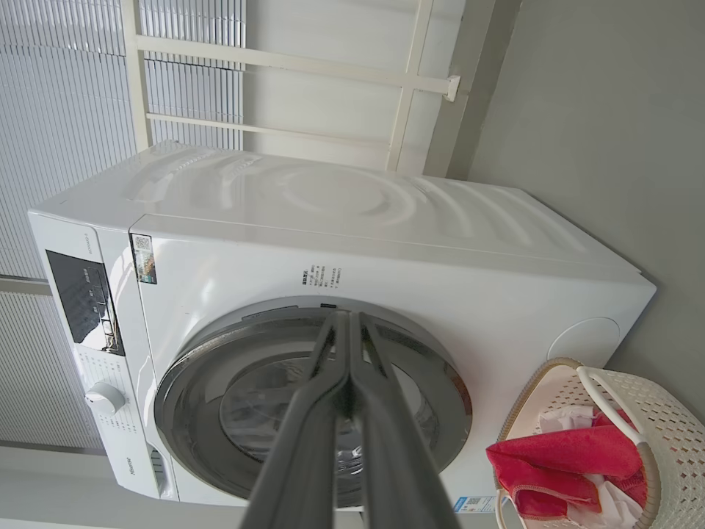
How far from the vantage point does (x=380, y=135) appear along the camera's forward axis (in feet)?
4.542

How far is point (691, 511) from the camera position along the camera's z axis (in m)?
0.354

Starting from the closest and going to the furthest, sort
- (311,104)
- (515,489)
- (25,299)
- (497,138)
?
(515,489) < (497,138) < (311,104) < (25,299)

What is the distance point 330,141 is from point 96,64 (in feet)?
2.890

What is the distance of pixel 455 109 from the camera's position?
1.212m

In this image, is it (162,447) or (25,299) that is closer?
(162,447)

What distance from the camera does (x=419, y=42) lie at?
118.1 cm

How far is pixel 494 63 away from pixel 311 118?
61.9cm

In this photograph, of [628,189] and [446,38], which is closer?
[628,189]

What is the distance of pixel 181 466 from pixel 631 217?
88.1cm

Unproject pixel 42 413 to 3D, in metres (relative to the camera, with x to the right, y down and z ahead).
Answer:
(-1.886, 0.898, 1.992)

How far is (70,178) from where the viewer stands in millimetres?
1448

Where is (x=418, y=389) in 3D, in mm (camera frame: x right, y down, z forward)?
(94, 183, 516)

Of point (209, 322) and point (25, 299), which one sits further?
point (25, 299)

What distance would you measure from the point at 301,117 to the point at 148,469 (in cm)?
118.2

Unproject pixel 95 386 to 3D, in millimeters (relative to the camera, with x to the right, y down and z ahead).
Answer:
(-394, 185, 516)

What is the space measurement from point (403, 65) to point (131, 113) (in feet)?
3.329

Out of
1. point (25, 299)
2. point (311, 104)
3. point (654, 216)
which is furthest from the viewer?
point (25, 299)

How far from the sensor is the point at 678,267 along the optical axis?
50.0 centimetres

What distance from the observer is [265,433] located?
0.603 meters

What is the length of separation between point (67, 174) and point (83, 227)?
4.587ft

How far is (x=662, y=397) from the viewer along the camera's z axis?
1.446 feet

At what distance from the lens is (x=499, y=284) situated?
471 mm
